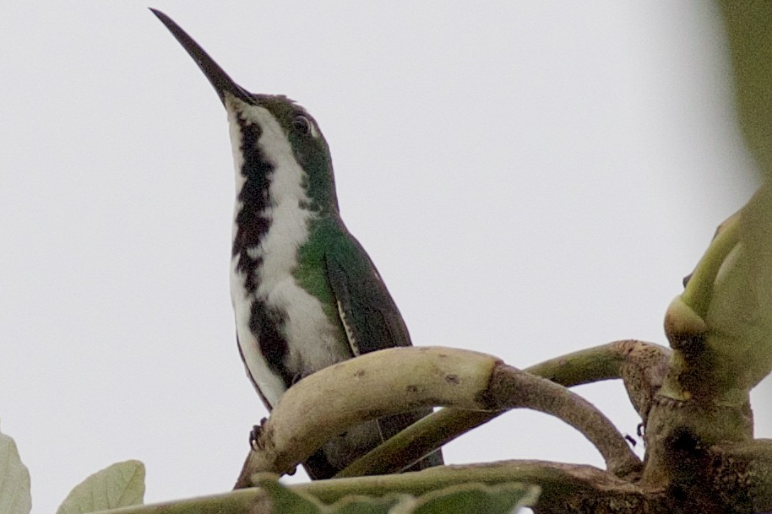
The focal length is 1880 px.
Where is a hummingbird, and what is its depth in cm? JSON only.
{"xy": [296, 259], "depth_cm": 34.1}
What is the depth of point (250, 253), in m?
0.34
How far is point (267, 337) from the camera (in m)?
0.33
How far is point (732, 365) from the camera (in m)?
0.19
